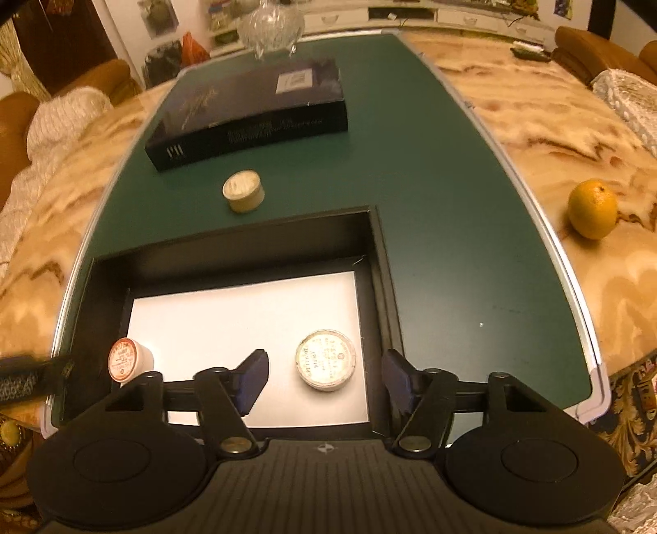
Query: Find the green mat and give the pixel. (Use 'can't see it' if it's out of view.)
Result: (431,205)
Query: Which is the more faraway one, the long black box @ (250,110) or pixel (276,406)? (Use 'can't see it' if it's out of view.)
Result: long black box @ (250,110)
Query: Where in the image can you see the marble table? (Use 'can't see it' if it's out of view.)
Result: (534,136)
Query: Does pixel (199,447) appear closer to the camera than pixel (267,424) in this picture?
Result: Yes
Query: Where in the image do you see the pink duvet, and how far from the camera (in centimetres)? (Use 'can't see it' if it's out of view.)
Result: can't see it
Query: In three-dimensional space, how far apart are the black tray @ (379,263) and pixel (383,288), in centimetres? (Use 'can't see it' if it's out of view.)
Result: 1.8
